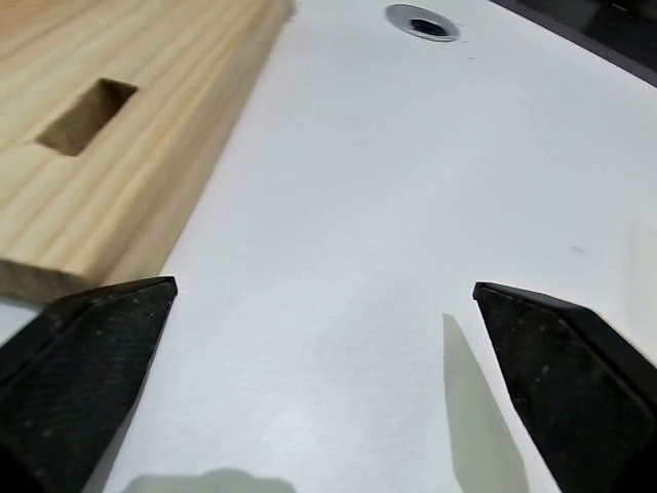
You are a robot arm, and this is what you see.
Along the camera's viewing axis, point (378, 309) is 0.108m out.
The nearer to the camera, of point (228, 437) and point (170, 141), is point (228, 437).
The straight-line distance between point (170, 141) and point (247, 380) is 0.080m.
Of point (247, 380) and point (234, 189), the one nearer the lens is point (247, 380).
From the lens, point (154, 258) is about 0.103m away.
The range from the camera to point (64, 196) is 0.085m.
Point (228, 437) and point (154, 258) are 0.060m apart.
